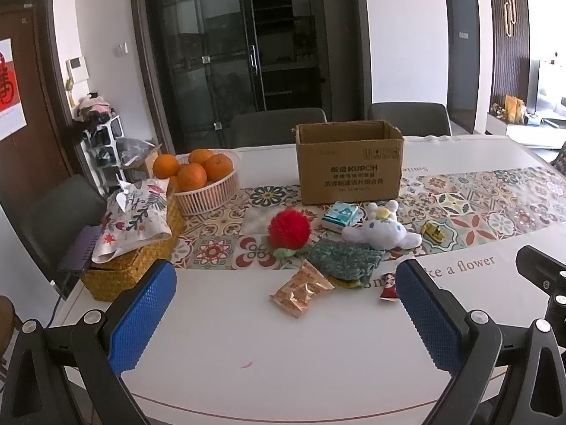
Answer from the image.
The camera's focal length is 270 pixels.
From the camera's view, the gold snack packet @ column 294, row 296 is not on which side of the white bunny plush @ column 380, row 230: right or left?
right
Which way in the image would the red fluffy plush @ column 289, row 228 need to slide to cover the white bunny plush @ column 380, row 230, left or right?
right
